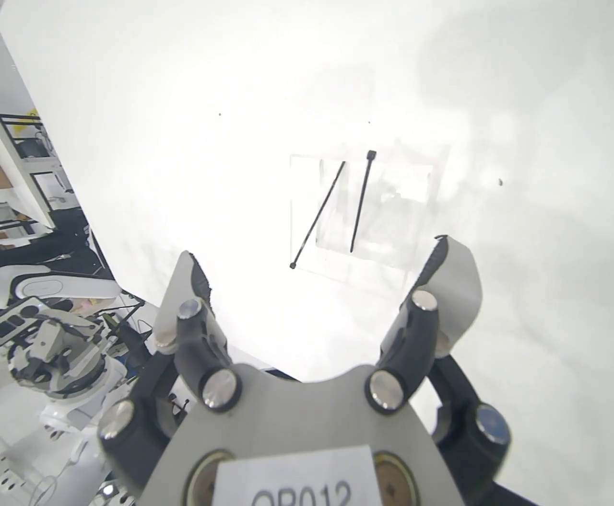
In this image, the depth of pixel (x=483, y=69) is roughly 119 mm.
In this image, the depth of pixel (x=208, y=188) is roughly 277 mm.
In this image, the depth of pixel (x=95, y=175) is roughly 404 mm.
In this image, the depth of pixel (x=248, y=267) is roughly 295 mm.
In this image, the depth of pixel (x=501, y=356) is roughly 164 mm.
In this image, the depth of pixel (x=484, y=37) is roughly 115 mm.
